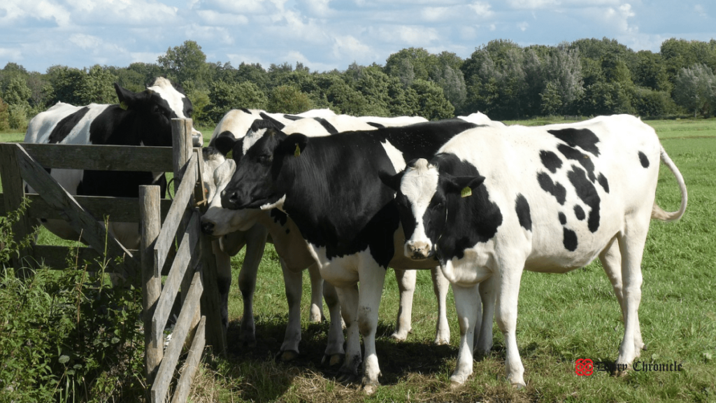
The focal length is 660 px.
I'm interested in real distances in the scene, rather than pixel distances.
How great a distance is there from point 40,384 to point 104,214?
1.51 m

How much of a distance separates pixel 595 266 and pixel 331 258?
6.16 metres

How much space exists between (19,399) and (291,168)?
9.32 ft

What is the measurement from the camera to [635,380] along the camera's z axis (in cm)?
595

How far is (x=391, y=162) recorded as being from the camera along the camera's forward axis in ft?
20.8

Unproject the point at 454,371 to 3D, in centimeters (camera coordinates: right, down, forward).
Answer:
(87, 152, 593)

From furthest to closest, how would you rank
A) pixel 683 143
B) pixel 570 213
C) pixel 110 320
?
pixel 683 143 > pixel 570 213 > pixel 110 320

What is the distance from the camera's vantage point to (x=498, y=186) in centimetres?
584

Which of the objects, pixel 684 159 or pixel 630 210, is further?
pixel 684 159

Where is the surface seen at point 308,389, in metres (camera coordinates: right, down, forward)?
(-0.44, 1.66, 5.88)

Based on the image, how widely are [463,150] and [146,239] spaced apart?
2897 millimetres

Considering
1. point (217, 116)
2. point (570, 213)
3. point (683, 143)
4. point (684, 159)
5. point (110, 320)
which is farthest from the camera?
point (217, 116)

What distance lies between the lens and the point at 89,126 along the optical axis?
769 cm

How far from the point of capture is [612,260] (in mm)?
6914

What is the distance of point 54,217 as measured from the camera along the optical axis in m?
5.68

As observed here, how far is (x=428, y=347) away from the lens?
282 inches

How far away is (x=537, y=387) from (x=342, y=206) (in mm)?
2321

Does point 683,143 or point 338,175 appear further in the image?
point 683,143

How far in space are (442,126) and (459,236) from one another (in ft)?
5.66

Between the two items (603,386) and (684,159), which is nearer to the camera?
(603,386)

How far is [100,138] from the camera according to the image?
7531 mm

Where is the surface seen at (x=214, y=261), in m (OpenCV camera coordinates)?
(-1.34, 0.56, 6.20)

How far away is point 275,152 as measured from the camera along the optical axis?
605 cm
